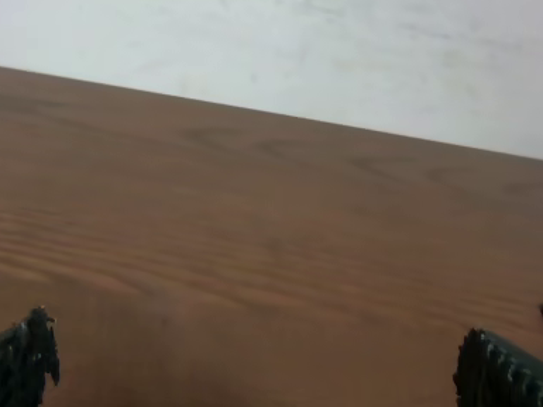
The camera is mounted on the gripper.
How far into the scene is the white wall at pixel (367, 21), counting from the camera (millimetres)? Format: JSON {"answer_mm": 553}
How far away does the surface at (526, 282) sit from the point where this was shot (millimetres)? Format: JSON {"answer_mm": 415}
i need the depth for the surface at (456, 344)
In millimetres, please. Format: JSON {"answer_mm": 336}
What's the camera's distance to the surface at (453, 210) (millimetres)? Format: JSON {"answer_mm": 494}
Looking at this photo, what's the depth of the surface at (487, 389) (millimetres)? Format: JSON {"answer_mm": 87}
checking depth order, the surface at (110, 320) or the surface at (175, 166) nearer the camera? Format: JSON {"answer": "surface at (110, 320)"}
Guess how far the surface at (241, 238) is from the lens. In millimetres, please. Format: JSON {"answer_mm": 384}
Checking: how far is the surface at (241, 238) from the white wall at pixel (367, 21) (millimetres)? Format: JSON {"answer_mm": 333}
